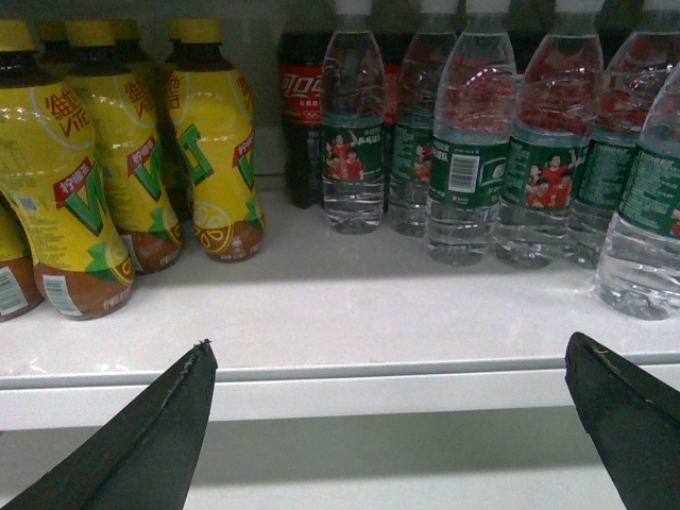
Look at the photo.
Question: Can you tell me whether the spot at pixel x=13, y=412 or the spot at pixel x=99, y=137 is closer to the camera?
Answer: Closer: the spot at pixel x=13, y=412

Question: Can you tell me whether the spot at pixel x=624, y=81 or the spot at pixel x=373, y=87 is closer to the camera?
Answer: Closer: the spot at pixel x=624, y=81

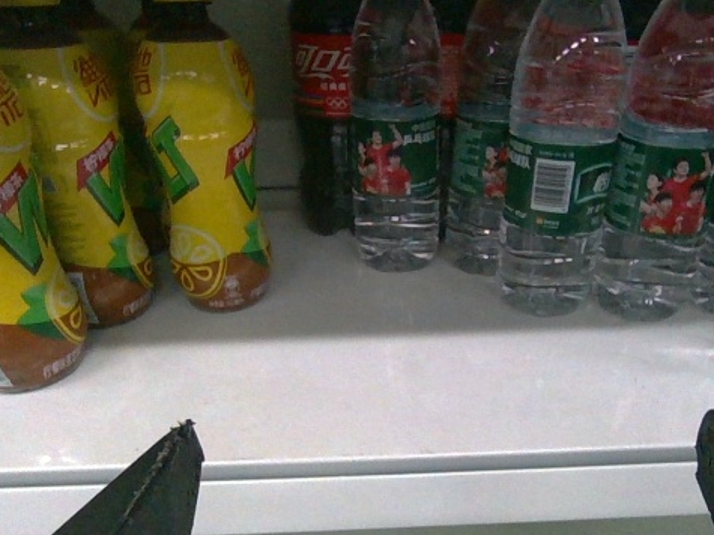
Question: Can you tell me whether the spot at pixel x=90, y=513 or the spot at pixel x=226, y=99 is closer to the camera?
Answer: Closer: the spot at pixel x=90, y=513

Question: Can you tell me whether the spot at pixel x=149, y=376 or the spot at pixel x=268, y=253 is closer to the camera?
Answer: Closer: the spot at pixel x=149, y=376

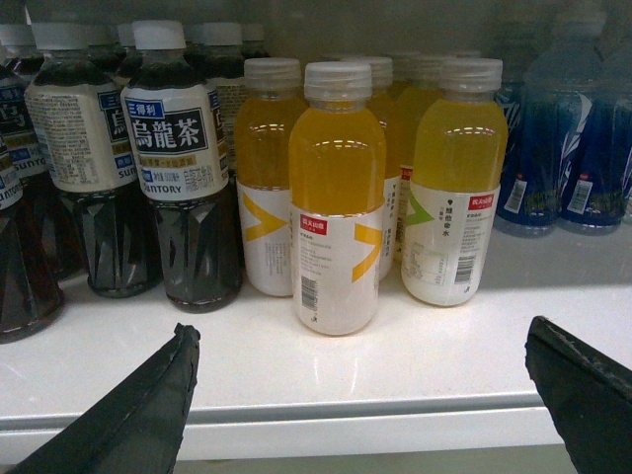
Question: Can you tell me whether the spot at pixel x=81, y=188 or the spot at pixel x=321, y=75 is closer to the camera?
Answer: Closer: the spot at pixel x=321, y=75

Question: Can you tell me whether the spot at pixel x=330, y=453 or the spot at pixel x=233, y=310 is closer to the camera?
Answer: Closer: the spot at pixel x=330, y=453

